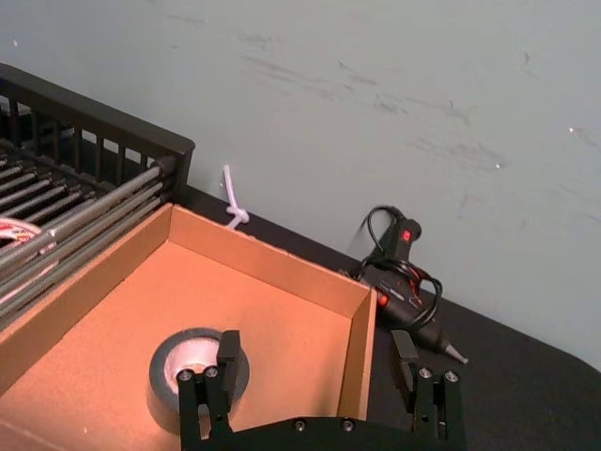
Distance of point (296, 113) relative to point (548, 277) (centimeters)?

31.3

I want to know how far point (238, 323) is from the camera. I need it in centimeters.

29.1

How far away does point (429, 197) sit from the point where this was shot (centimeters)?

37.5

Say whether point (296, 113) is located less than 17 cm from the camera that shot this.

No

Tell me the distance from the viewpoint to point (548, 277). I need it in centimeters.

38.4

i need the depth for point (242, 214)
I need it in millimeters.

396

